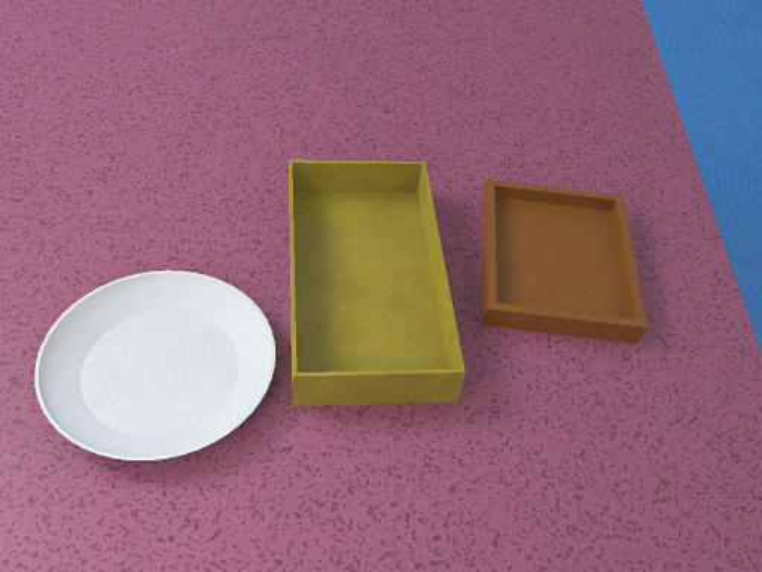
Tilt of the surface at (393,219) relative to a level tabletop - 0°
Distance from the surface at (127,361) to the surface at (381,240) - 28 centimeters
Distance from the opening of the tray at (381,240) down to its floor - 4 centimeters
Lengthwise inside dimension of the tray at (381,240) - 26 centimeters
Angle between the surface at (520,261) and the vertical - 90°
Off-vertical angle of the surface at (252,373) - 62°
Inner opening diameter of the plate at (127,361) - 19 centimeters
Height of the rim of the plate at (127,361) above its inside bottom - 2 centimeters
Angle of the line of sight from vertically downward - 42°
